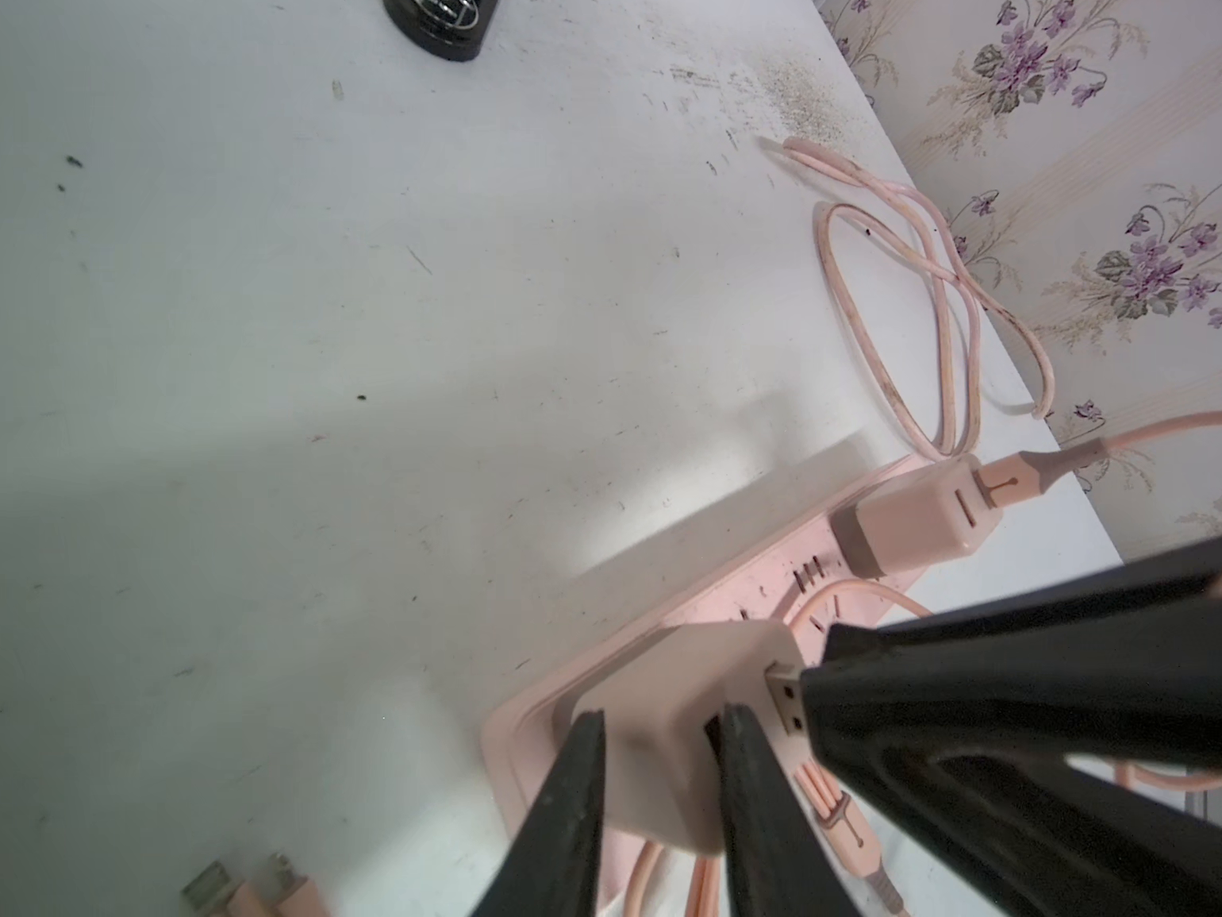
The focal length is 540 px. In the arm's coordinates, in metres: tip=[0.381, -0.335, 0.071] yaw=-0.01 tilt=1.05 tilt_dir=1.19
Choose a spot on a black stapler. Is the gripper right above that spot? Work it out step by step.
Black stapler: pixel (444, 6)
Spot straight below the gripper: (665, 736)
Error right in the picture ≈ -0.068 m
Error up in the picture ≈ 0.237 m
Picture right, in the arm's axes = (cos(yaw), sin(yaw)) = (cos(-0.01), sin(-0.01)) = (1.000, -0.010)
Picture up, in the arm's axes = (-sin(yaw), cos(yaw)) = (0.010, 1.000)
Move = error right * picture right + error up * picture up = -0.068 * (1.000, -0.010) + 0.237 * (0.010, 1.000) = (-0.066, 0.238) m
New position = tip + move = (0.381, -0.335) + (-0.066, 0.238) = (0.315, -0.097) m
Length of the move = sqrt((-0.066)^2 + 0.238^2) = 0.247 m
Lined up (within 0.02 m)? 0.247 >= 0.02, so no
